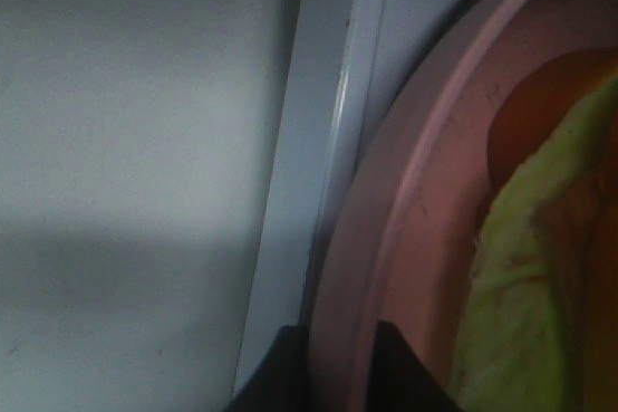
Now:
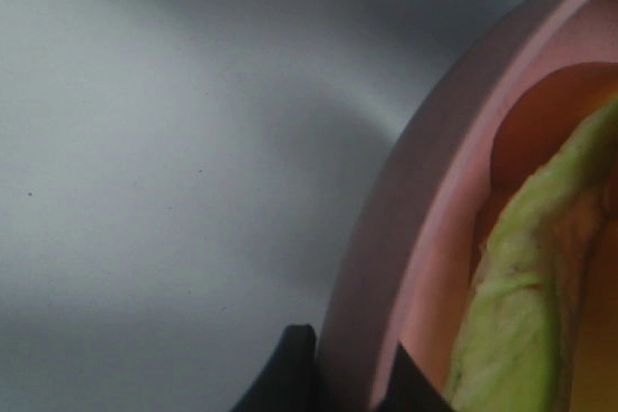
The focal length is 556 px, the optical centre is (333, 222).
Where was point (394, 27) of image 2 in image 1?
out of view
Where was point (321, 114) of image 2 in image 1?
out of view
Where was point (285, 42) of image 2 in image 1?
out of view
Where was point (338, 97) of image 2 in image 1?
out of view
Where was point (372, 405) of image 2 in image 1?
on the gripper
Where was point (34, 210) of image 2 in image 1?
out of view
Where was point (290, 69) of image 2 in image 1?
out of view
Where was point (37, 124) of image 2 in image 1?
out of view
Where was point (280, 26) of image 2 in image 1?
out of view
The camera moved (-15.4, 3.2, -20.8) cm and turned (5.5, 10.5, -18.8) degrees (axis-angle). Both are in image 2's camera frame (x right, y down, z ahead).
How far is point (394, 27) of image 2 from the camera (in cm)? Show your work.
In image 1: out of view, so can't triangulate
Depth: about 29.9 cm
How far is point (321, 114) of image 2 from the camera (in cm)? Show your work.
In image 1: out of view, so can't triangulate
Depth: about 28.3 cm
